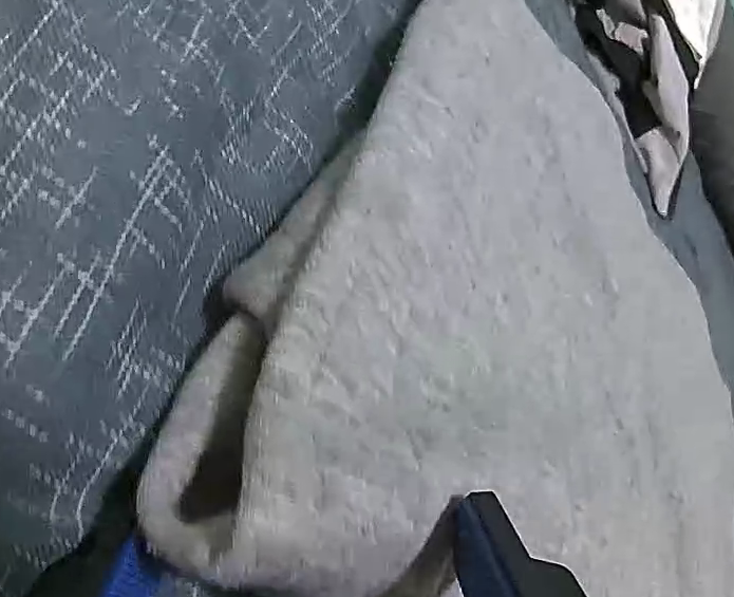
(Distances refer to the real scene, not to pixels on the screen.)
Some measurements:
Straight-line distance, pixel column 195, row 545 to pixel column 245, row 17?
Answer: 12.5cm
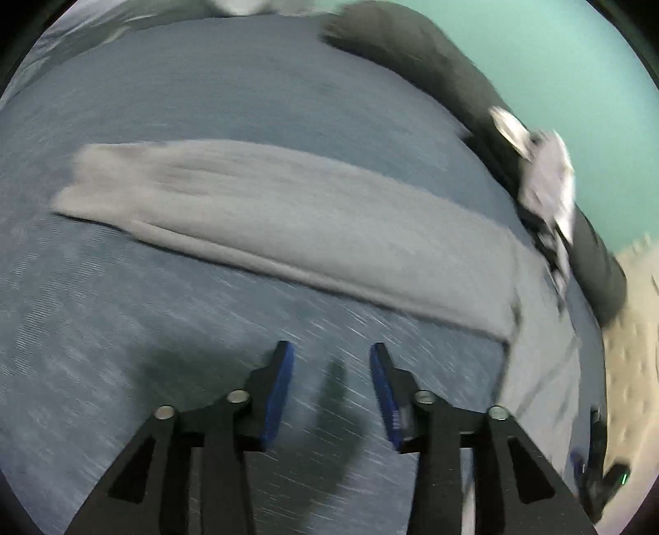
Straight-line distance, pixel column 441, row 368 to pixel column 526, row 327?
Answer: 23.8cm
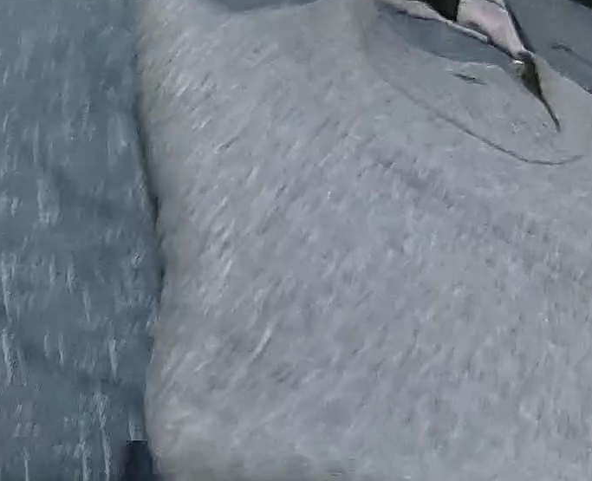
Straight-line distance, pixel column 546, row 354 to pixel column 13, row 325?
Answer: 18.4cm
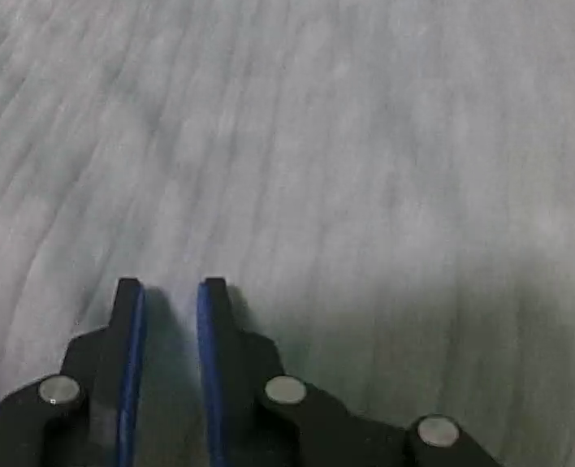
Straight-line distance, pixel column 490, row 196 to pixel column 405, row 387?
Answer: 5.5cm
